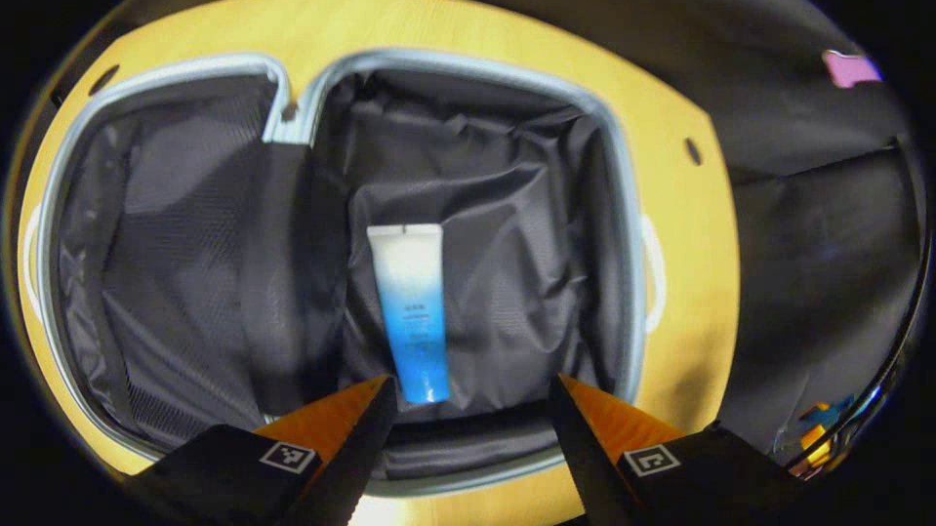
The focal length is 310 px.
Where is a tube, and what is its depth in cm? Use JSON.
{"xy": [407, 244], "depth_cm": 18.6}
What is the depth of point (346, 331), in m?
0.182
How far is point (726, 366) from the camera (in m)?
0.423
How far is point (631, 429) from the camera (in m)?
0.087
